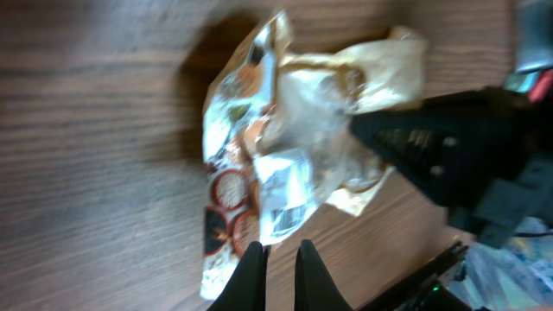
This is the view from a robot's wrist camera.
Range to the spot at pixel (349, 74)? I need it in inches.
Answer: It's 6.7 in away.
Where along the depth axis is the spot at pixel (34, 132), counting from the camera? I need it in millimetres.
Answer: Its depth is about 117 mm.
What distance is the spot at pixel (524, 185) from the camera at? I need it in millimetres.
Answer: Maybe 131 mm.
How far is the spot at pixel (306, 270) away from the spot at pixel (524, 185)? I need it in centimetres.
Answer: They're about 12.5 cm apart.
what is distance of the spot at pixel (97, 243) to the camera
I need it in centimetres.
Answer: 15.2 cm from the camera.
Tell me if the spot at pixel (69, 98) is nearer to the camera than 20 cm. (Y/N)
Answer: Y
